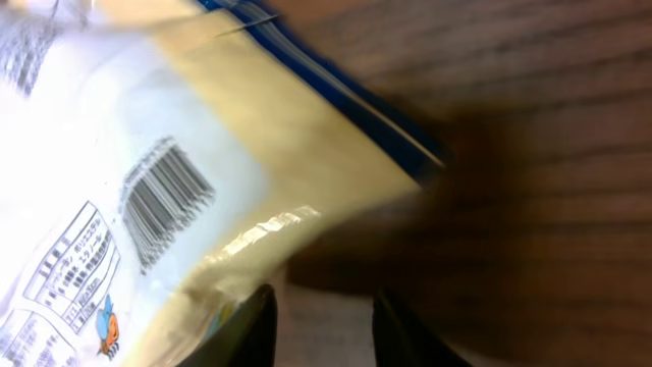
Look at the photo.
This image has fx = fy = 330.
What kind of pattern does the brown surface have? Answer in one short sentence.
It has dark wood-grain streaks running across it.

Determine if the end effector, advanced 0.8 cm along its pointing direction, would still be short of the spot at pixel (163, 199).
Yes

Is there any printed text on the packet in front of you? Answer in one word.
Yes

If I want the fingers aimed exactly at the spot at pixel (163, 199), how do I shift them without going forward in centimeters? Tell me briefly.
5.0 cm left and 2.3 cm up, roughly.

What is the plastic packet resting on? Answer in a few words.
A brown wooden surface

